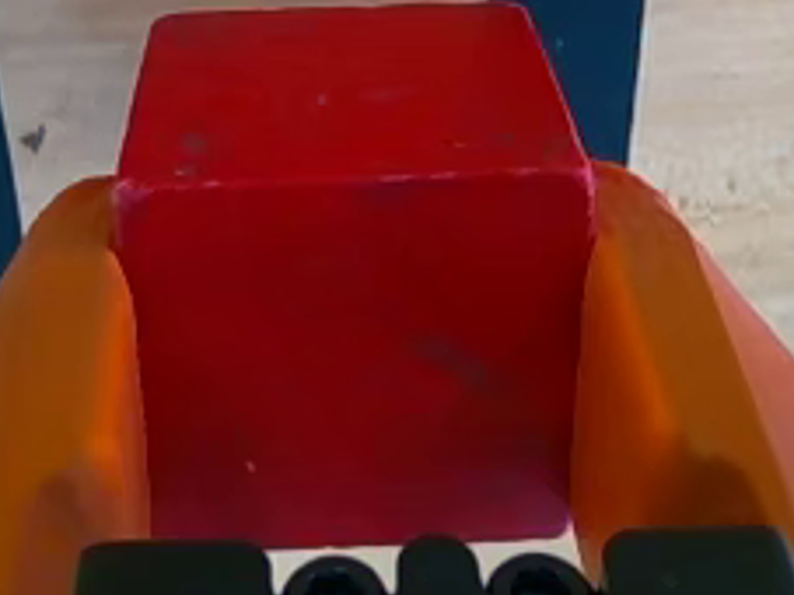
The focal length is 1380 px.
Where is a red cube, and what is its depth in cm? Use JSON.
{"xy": [351, 187], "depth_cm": 11.3}
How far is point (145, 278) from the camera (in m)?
0.12
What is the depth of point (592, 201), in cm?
11.4
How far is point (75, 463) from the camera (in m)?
0.10
